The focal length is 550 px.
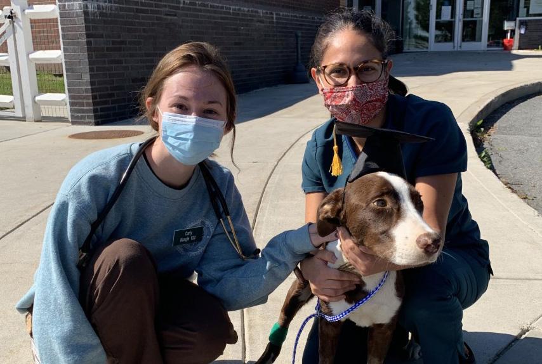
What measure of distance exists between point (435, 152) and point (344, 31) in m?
0.71

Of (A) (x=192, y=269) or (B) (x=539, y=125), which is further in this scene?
(B) (x=539, y=125)

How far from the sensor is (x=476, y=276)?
2.66m

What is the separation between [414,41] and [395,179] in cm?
2652

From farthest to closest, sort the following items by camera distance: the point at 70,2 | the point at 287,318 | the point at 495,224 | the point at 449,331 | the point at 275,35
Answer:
the point at 275,35
the point at 70,2
the point at 495,224
the point at 287,318
the point at 449,331

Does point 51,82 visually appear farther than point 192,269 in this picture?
Yes

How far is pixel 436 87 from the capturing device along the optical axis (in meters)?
13.0

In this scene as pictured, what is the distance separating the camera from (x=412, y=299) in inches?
96.0

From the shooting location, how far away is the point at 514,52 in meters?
24.5

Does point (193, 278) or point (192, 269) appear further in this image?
point (193, 278)

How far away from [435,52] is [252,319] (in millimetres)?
24491

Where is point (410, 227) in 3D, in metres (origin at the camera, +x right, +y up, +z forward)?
(0.52, -0.17, 2.04)

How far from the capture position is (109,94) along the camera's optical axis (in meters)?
9.60

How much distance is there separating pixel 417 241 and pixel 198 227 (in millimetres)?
1120

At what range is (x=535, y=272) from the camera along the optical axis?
3812 mm

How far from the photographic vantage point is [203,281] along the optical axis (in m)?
2.75

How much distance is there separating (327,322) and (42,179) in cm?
440

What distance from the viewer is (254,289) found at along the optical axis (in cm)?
262

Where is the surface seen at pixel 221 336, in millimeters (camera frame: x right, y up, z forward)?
(-225, -707, 2512)

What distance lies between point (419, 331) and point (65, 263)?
1.56 m

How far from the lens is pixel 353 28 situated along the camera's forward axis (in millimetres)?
2598

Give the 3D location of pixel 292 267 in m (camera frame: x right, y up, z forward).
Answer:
(0.10, -0.41, 2.63)

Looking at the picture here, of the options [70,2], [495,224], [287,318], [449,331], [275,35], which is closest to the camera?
[449,331]
